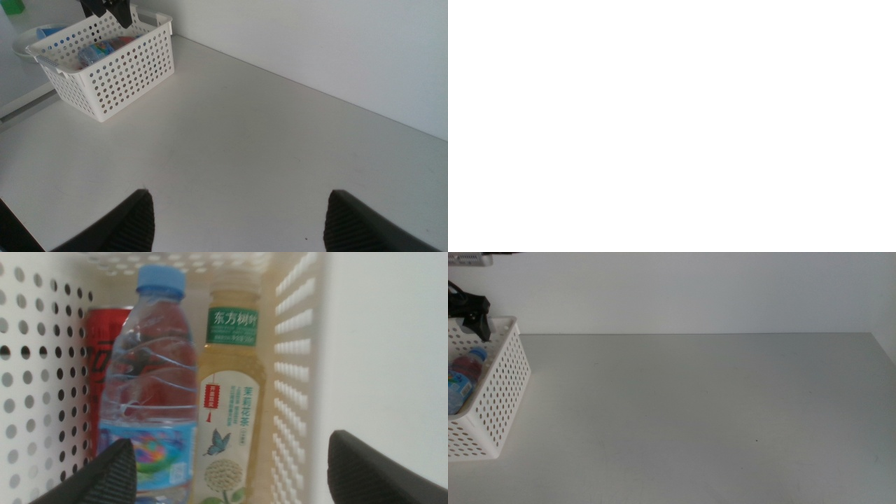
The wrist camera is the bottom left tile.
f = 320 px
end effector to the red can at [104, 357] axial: 0.131 m
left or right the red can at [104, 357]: Left
